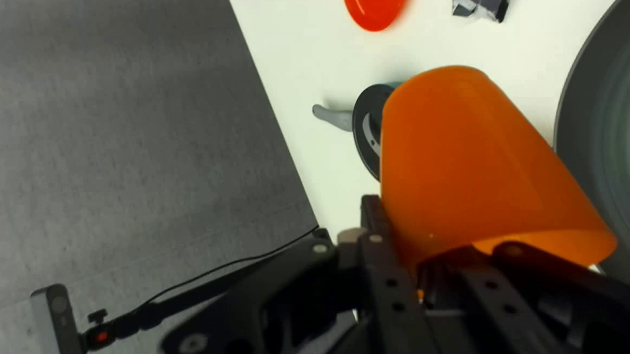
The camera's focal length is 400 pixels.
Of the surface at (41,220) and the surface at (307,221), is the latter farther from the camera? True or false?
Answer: True
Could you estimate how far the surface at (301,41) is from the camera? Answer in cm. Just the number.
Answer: 54.3
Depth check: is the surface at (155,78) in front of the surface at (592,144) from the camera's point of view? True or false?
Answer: False
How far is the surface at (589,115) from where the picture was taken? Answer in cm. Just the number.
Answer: 25.4
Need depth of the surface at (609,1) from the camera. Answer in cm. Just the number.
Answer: 23.6
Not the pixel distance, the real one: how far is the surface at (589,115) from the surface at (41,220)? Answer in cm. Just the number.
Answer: 98.3
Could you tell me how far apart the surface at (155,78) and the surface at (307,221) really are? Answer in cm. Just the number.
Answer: 54.8
